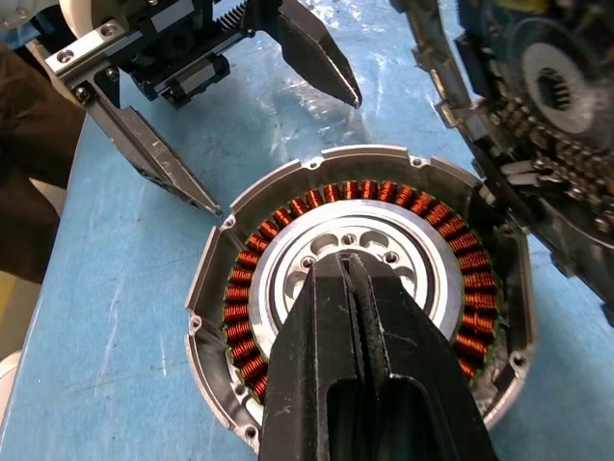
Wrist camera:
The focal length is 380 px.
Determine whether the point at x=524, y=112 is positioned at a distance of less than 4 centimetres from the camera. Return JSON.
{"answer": false}
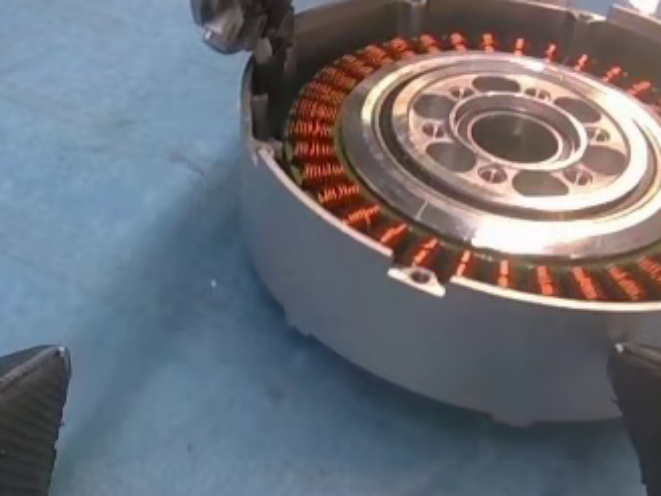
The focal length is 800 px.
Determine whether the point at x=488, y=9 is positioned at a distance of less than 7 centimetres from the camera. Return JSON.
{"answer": false}
